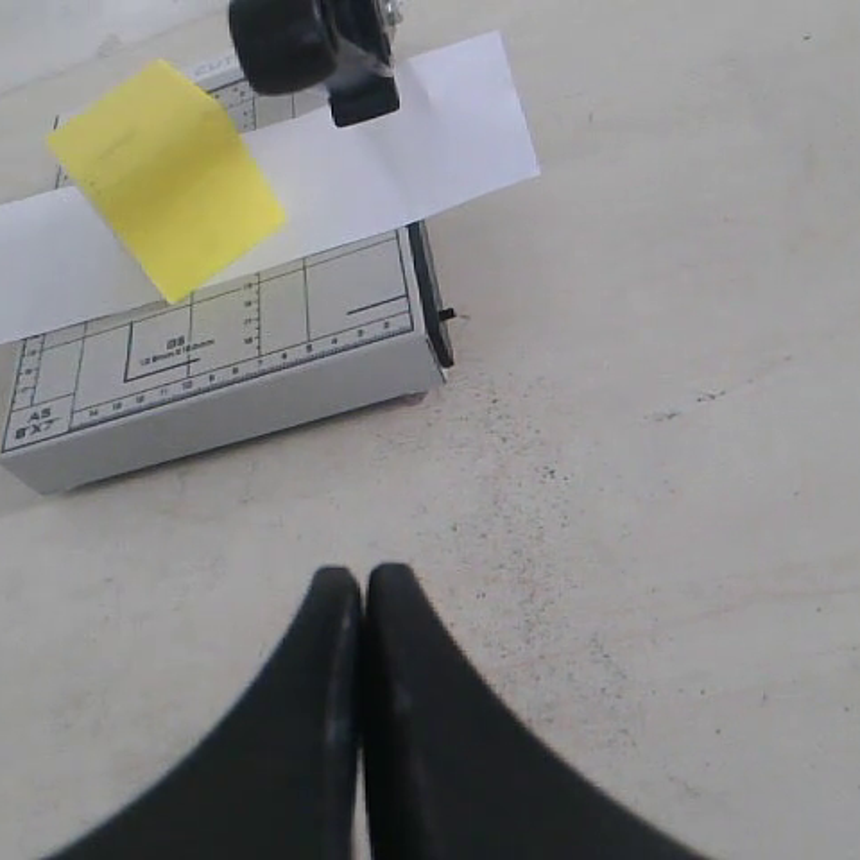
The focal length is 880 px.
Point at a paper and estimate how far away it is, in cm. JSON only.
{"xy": [158, 156], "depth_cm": 33.2}
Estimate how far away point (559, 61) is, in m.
0.44
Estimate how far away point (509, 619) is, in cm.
28.2
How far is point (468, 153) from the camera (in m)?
0.36
